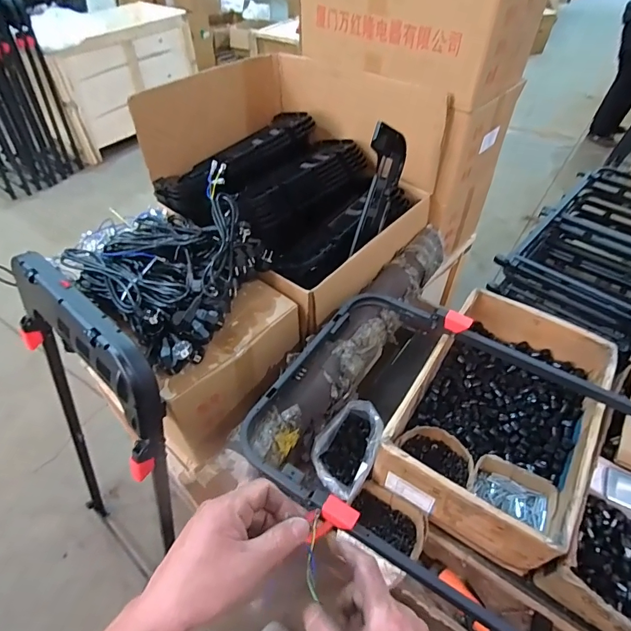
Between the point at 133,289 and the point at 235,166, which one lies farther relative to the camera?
the point at 235,166

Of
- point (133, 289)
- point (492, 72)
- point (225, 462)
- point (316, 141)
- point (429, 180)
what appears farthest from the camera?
point (316, 141)

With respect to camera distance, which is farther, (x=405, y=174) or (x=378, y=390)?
(x=405, y=174)

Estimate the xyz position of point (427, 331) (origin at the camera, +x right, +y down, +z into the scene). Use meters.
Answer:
(0.326, 0.048, 1.185)

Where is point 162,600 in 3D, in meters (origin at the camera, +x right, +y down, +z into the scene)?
(-0.119, 0.222, 0.313)

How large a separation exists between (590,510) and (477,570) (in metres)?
0.249

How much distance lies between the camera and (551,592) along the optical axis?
0.715 meters

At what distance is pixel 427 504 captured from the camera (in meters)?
0.780

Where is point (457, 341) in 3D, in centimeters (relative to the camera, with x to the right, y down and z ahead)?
(37.6, 7.0, 106.8)

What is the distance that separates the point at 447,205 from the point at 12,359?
6.012ft

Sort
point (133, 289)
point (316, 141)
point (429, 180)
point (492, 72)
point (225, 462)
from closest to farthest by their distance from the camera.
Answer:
point (225, 462), point (133, 289), point (492, 72), point (429, 180), point (316, 141)

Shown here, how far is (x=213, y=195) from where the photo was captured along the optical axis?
89.9cm

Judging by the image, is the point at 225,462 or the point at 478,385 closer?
the point at 225,462

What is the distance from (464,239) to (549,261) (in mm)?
902

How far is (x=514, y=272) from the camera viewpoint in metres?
1.705

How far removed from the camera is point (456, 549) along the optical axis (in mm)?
802

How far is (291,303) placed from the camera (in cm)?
91.7

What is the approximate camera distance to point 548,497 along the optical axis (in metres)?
0.792

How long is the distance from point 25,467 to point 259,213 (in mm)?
1440

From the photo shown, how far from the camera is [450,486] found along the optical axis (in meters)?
0.705

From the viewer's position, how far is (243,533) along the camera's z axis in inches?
13.98

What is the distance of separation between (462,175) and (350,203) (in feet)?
1.057

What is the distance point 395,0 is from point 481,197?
64.4 centimetres
